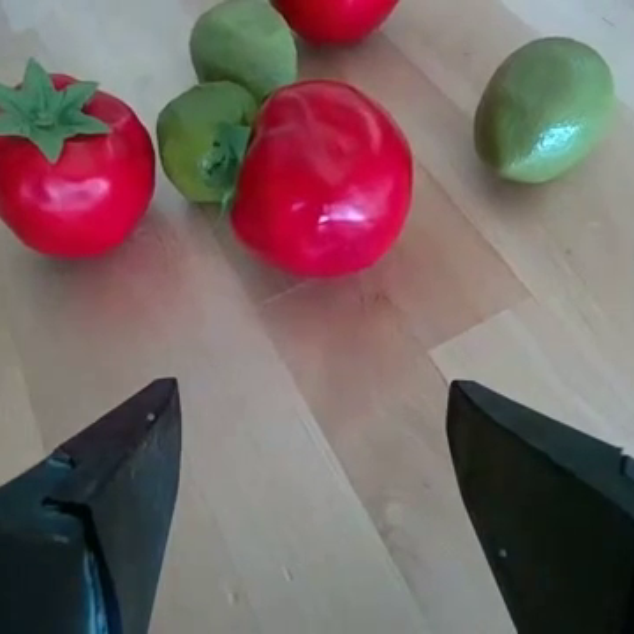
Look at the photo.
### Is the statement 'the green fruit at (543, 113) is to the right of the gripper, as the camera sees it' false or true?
True

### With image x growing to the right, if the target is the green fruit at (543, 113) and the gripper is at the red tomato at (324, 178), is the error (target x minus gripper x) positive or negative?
Positive

